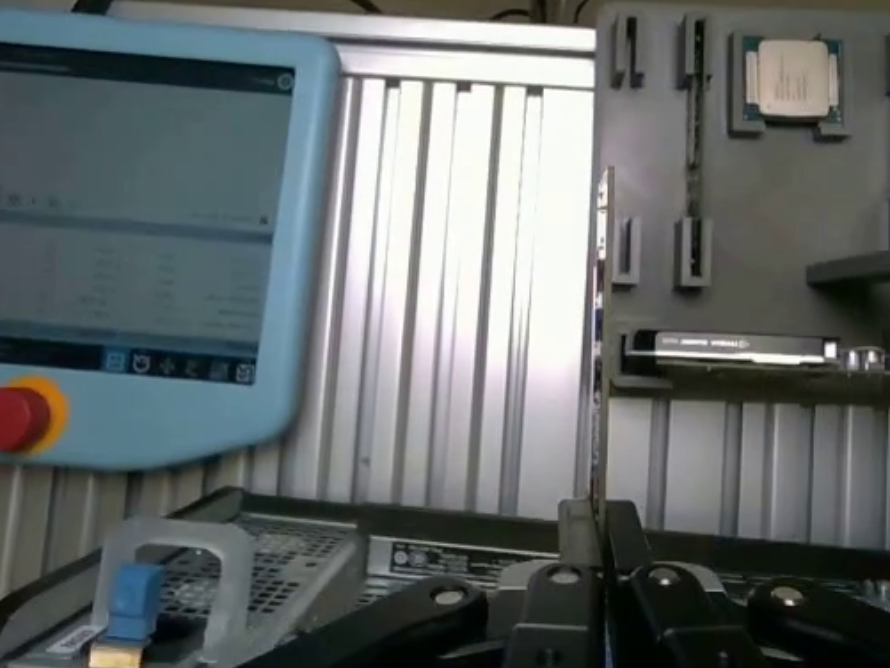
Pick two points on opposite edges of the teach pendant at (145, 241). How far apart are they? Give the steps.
Physical span ~ 22.4 cm
Endpoints: (132, 468), (158, 24)
Span in the image = sqrt((158 - 132)**2 + (468 - 24)**2) = 445 px
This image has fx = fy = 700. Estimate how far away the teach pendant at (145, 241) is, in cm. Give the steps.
Depth = focal length * physical span / span in the image = 700 * 22.4 / 445 = 35.2 cm
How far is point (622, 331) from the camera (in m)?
0.365
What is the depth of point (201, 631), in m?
0.230
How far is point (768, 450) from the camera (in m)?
0.376
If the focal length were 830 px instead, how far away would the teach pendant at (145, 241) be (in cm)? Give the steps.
Depth = focal length * physical span / span in the image = 830 * 22.4 / 445 = 41.8 cm
